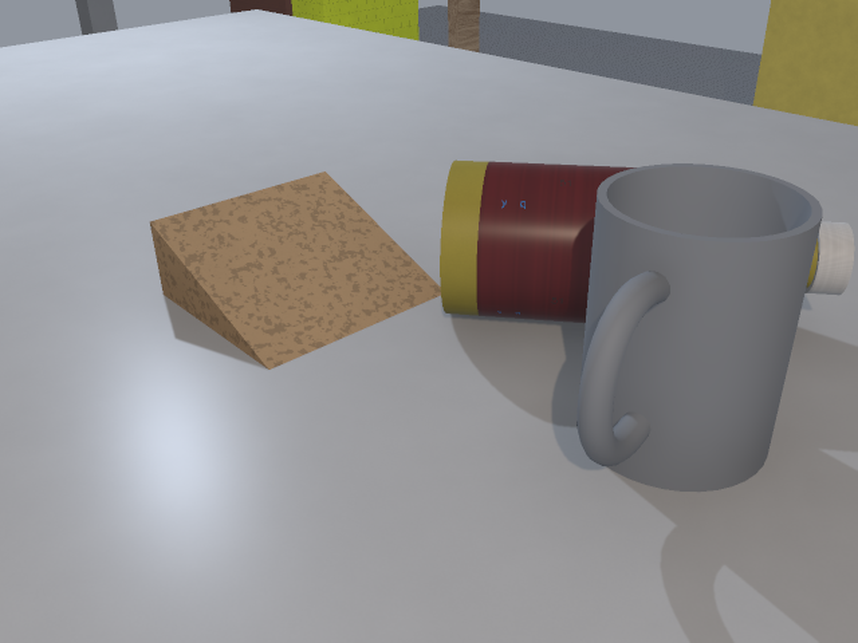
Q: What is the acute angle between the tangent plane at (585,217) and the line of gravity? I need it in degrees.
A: ~43 deg.
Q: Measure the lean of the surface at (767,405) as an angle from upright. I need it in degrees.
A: ~0 deg.
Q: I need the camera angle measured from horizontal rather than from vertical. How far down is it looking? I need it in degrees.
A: ~29 deg.
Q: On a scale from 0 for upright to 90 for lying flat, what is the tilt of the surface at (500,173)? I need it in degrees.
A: ~80 deg.
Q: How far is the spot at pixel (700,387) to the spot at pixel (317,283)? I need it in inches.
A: ~7.5in.
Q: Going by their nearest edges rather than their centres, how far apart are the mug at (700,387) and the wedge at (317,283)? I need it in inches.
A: ~4.0in.
